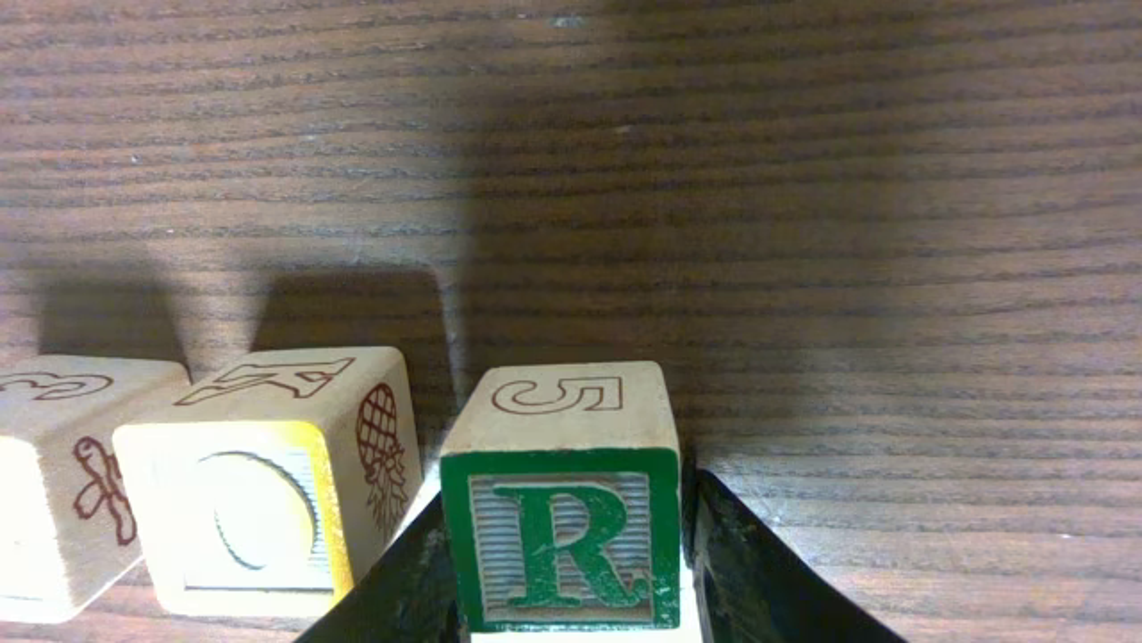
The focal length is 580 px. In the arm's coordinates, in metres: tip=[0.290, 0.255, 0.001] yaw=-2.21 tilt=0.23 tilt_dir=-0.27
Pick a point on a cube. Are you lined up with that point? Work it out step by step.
Cube: pixel (561, 445)
Spot straight below the gripper: (563, 531)
Error right in the image ≈ 0.002 m
Error up in the image ≈ 0.024 m
Image right, in the arm's axes = (cos(yaw), sin(yaw)) = (cos(-2.21), sin(-2.21)) = (-0.597, -0.803)
Image up, in the arm's axes = (-sin(yaw), cos(yaw)) = (0.803, -0.597)
Move = error right × image right + error up × image up = 0.002 × (-0.597, -0.803) + 0.024 × (0.803, -0.597) = (0.018, -0.016) m
Goal = tip + move = (0.290, 0.255) + (0.018, -0.016) = (0.308, 0.239) m
Distance to move = √(0.018² + (-0.016)²) = 0.024 m
Lined up (within 0.02 m)? 0.024 ≥ 0.02, so no
